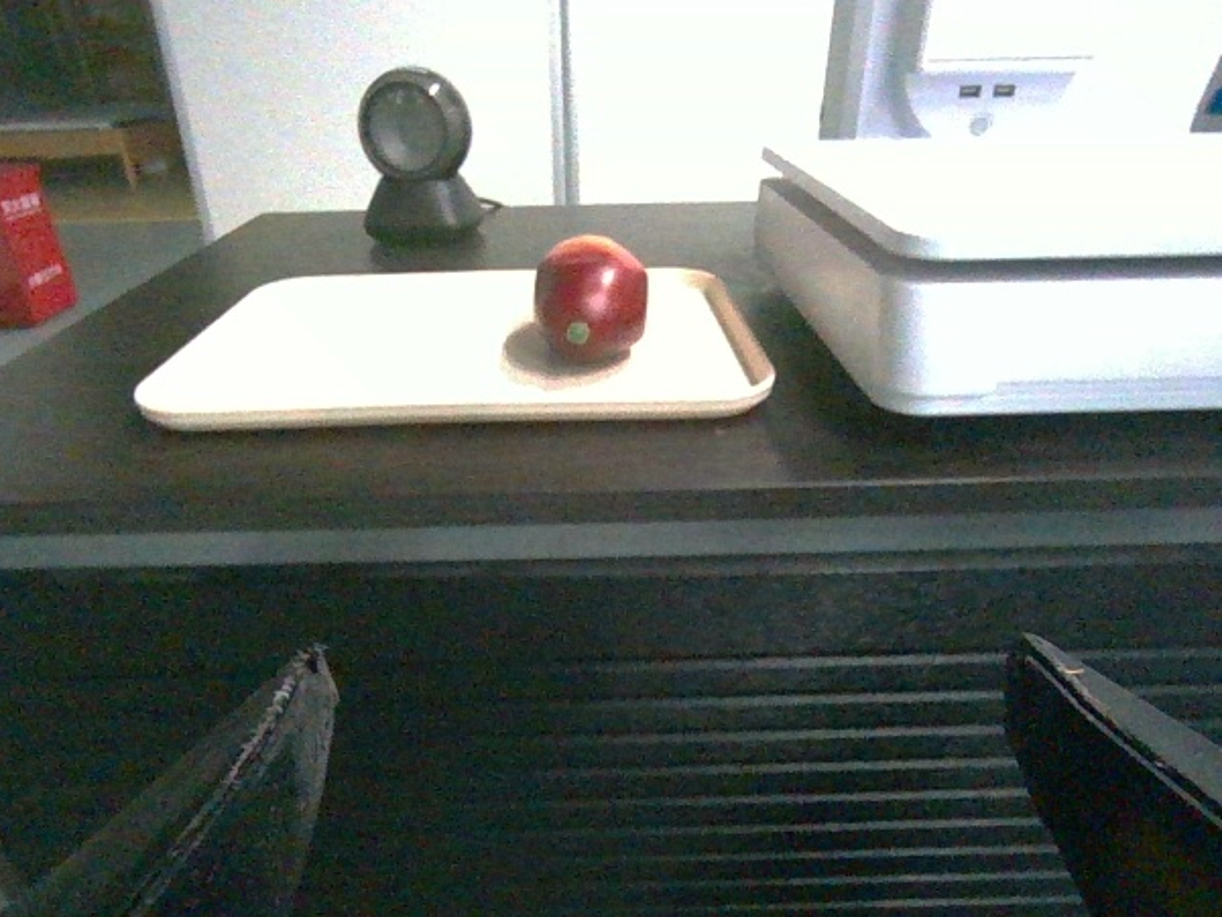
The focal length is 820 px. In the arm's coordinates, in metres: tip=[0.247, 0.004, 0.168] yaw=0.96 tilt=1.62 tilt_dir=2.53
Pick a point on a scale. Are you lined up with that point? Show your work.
Scale: at (999, 303)
Spot straight below the gripper: below the image
Offset right in the image ≈ 0.147 m
Offset up in the image ≈ 0.228 m
Image right, in the arm's axes = (cos(yaw), sin(yaw)) = (cos(0.96), sin(0.96)) = (0.574, 0.819)
Image up, in the arm's axes = (-sin(yaw), cos(yaw)) = (-0.819, 0.574)
Move = offset right * image right + offset up * image up = 0.147 * (0.574, 0.819) + 0.228 * (-0.819, 0.574) = (-0.102, 0.251) m
Goal = tip + move = (0.247, 0.004) + (-0.102, 0.251) = (0.145, 0.255) m
Length of the move = sqrt((-0.102)^2 + 0.251^2) = 0.271 m
Lined up (within 0.02 m)? 0.271 >= 0.02, so no
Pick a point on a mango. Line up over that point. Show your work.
Mango: at (590, 299)
Spot straight below the gripper: below the image
Offset right in the image ≈ -0.008 m
Offset up in the image ≈ 0.319 m
Image right, in the arm's axes = (cos(yaw), sin(yaw)) = (cos(0.96), sin(0.96)) = (0.574, 0.819)
Image up, in the arm's axes = (-sin(yaw), cos(yaw)) = (-0.819, 0.574)
Move = offset right * image right + offset up * image up = -0.008 * (0.574, 0.819) + 0.319 * (-0.819, 0.574) = (-0.266, 0.177) m
Goal = tip + move = (0.247, 0.004) + (-0.266, 0.177) = (-0.019, 0.181) m
Length of the move = sqrt((-0.266)^2 + 0.177^2) = 0.320 m
Lined up before the move (within 0.02 m)? 0.320 >= 0.02, so no
